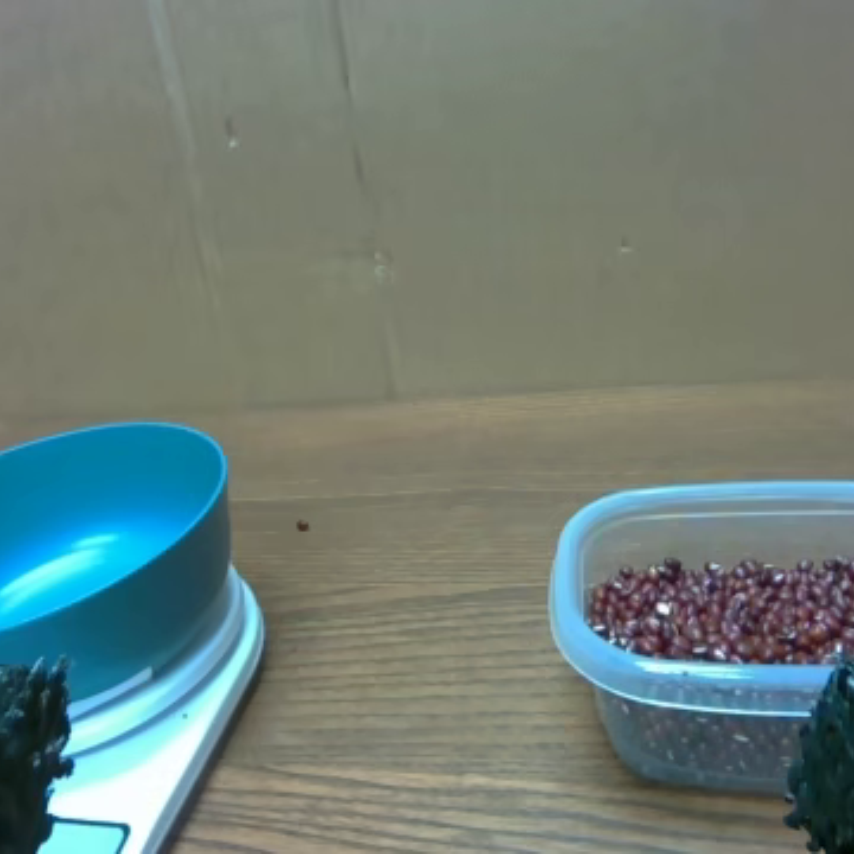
From the lens, the scale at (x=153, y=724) is about 31 centimetres away.
To point right at the scale, the image-frame shift for the gripper is down.
Seen from the wrist camera, the bowl at (x=48, y=558) is offset from the fingertips by 21 centimetres to the left.
Along where the gripper points, the separation between its tips and the bowl at (x=48, y=558) is 26 centimetres.
For the fingers to line up with the scale, the hand should shift 12 centimetres to the left.
